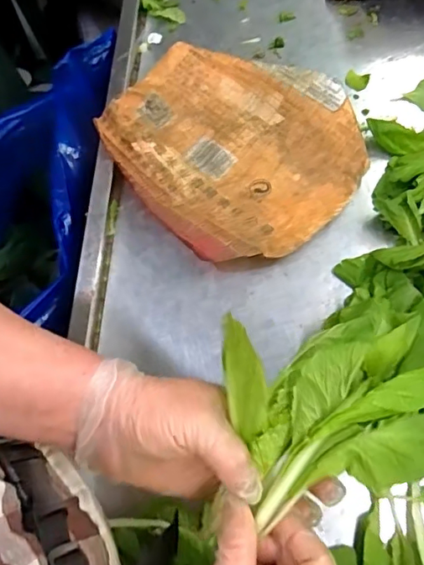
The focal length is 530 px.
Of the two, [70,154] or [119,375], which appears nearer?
[119,375]

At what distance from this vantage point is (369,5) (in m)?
0.627

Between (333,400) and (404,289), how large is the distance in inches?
7.92

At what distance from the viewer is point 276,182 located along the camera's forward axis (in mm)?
577

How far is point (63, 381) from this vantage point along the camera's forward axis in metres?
0.343

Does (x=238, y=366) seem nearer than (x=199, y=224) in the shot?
Yes

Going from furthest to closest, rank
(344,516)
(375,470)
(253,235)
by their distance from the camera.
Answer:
(253,235)
(344,516)
(375,470)

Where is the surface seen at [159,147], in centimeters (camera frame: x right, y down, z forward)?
(-5.6, -14.9, 57.7)

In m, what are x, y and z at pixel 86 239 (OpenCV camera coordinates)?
(-0.126, -0.046, 0.554)

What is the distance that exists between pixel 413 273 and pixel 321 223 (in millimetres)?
106

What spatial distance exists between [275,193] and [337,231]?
79 millimetres

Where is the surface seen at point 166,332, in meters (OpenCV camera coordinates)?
(-0.043, 0.047, 0.546)

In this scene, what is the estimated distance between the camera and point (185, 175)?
0.577 meters

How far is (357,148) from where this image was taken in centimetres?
56.5

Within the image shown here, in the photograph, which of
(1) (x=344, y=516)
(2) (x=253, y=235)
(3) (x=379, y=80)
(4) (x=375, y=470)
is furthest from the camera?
(3) (x=379, y=80)

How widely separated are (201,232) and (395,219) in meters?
0.200

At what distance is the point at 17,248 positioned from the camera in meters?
0.812

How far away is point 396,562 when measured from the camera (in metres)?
0.454

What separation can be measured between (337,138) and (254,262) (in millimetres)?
167

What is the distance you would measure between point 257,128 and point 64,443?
389mm

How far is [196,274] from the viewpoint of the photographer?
21.99 inches

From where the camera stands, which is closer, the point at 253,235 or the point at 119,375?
the point at 119,375

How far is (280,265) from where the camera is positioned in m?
0.555
